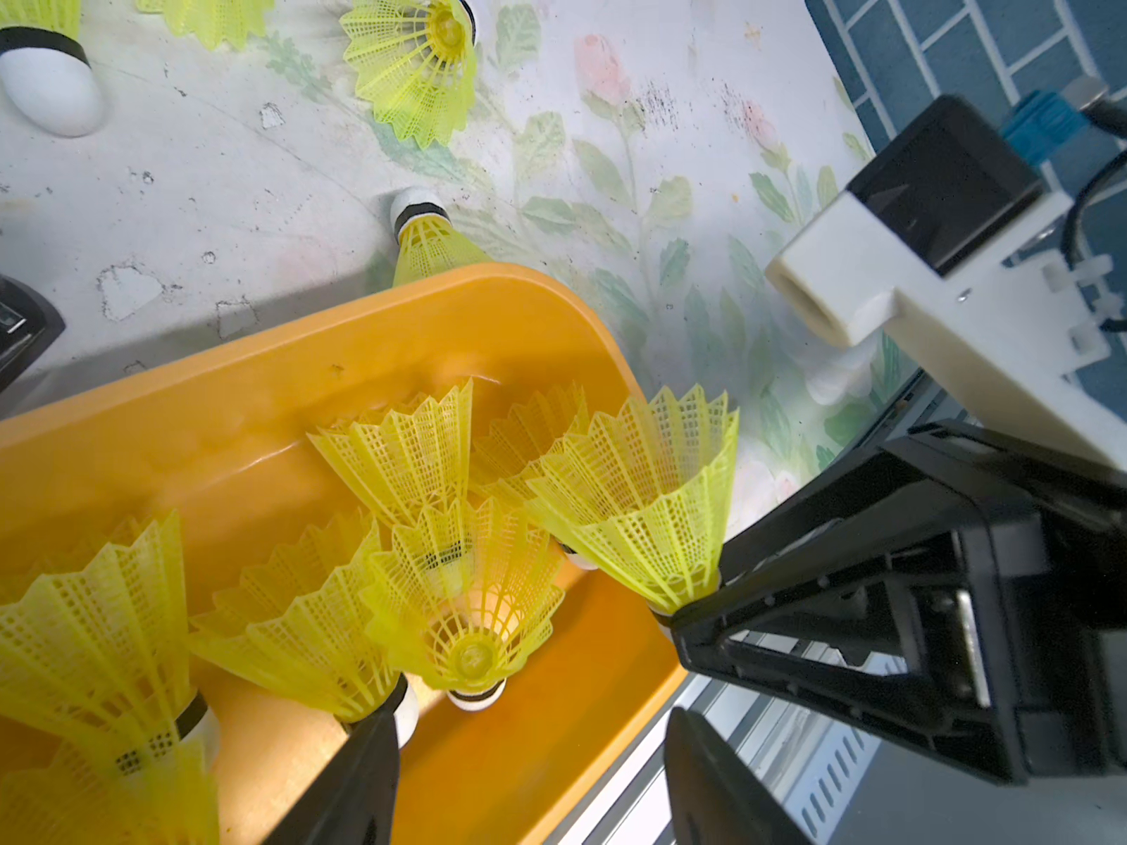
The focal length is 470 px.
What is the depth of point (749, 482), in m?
0.308
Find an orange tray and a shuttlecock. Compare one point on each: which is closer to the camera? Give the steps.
Orange tray: pixel (191, 438), depth: about 15.0 cm
Shuttlecock: pixel (412, 39), depth: about 23.5 cm
Comparison: 15.0 < 23.5
Closer to the camera: orange tray
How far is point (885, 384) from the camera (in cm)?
40.4
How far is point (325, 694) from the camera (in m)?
0.152
